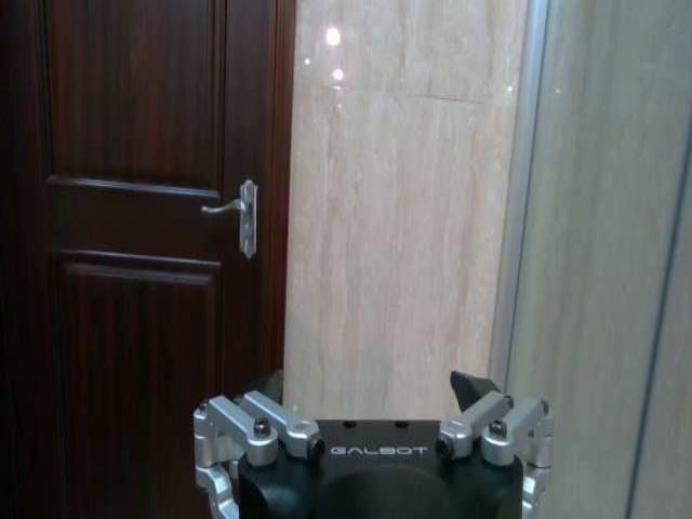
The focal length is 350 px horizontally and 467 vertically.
(1) Tell me the distance between the camera and the wall tile at pixel x=395, y=216. Use millimetres.
Solution: 810
(2) What's the depth of the spot at x=43, y=347 in this frame, in millimetres?
Solution: 912
(3) Need the closer of the spot at x=564, y=431 and the spot at x=215, y=251 to the camera.
Solution: spot at x=564, y=431
(4) From the camera, how far is the spot at x=609, y=174, in millimetres?
Solution: 635
(5) Which of the spot at x=560, y=169 or the spot at x=144, y=273 is the shorter distance from the camera?
Solution: spot at x=560, y=169
(6) What is the depth value of the spot at x=164, y=173, in millimetres?
Solution: 869
